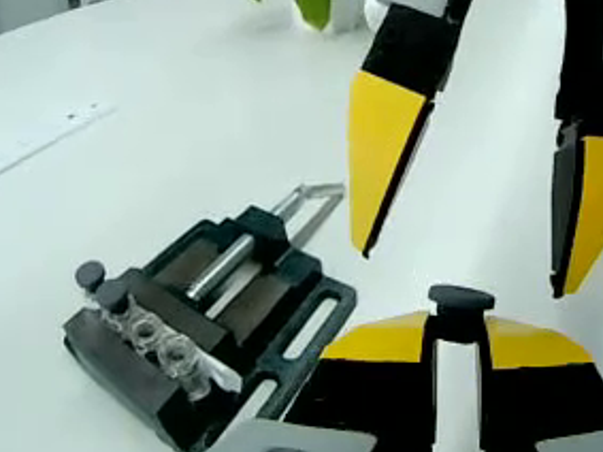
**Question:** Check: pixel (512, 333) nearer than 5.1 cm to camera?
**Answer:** no

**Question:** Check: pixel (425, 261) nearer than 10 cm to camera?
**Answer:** no

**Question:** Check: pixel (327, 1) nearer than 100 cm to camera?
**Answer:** yes

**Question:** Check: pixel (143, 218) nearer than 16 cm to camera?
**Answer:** no

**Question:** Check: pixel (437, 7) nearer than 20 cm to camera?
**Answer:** yes

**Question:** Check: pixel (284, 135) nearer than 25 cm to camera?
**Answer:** no

